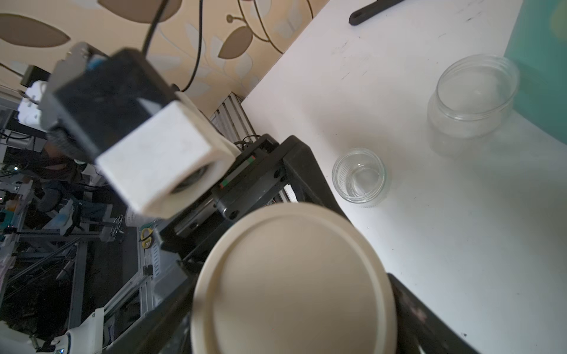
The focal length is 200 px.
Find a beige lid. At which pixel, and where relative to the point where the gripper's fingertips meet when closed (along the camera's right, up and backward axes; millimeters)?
[292, 291], offset (1, 6, 15)

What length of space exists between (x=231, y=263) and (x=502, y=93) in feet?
0.883

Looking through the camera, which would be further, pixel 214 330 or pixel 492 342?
pixel 492 342

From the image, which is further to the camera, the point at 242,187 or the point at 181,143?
the point at 242,187

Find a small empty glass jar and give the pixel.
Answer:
[359,177]

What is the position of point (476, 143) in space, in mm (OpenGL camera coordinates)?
(267, 40, -282)

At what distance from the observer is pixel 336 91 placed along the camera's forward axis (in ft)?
1.400

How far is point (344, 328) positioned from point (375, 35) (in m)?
0.489

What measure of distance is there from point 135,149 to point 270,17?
62.6cm

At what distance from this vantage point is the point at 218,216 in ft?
0.473

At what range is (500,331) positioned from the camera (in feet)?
0.751

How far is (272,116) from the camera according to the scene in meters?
0.510

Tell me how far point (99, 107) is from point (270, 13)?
61.6 cm

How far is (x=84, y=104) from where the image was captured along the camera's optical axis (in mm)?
63

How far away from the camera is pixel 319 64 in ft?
1.541

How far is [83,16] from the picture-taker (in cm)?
40.7

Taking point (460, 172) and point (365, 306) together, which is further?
point (460, 172)

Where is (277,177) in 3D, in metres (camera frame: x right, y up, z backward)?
(-0.008, -0.003, -0.143)

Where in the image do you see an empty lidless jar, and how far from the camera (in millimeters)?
(476, 98), 195 millimeters

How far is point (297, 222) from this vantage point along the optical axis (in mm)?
84
